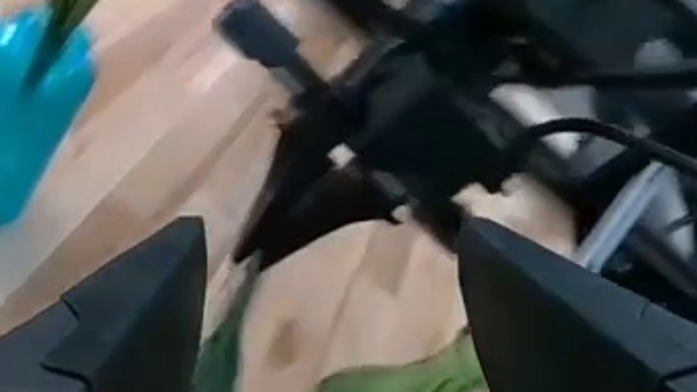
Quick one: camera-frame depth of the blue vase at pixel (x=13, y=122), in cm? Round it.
It's about 29 centimetres away.
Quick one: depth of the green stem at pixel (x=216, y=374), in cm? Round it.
It's about 40 centimetres away.
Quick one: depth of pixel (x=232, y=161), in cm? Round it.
It's about 50 centimetres away.
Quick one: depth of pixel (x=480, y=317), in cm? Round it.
It's about 10 centimetres away.
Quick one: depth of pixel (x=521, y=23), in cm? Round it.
It's about 26 centimetres away.
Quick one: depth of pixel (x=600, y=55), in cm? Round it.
It's about 25 centimetres away.
